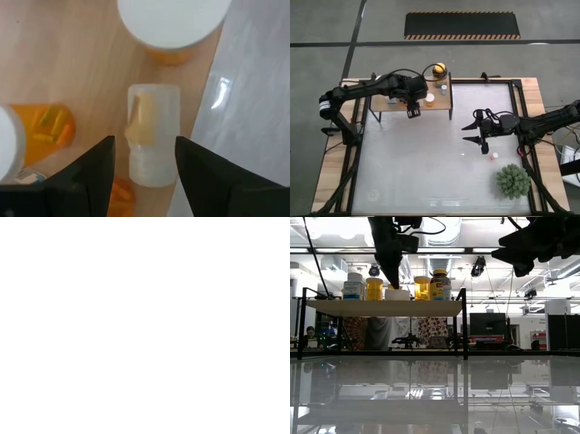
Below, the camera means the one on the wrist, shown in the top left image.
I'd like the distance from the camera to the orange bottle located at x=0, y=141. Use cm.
8.2 centimeters
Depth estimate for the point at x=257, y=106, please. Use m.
0.274 meters
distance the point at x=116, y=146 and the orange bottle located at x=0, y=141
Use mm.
78 millimeters
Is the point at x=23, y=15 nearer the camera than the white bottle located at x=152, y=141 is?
no
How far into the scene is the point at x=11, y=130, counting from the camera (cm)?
8.4 centimeters
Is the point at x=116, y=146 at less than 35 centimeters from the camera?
yes
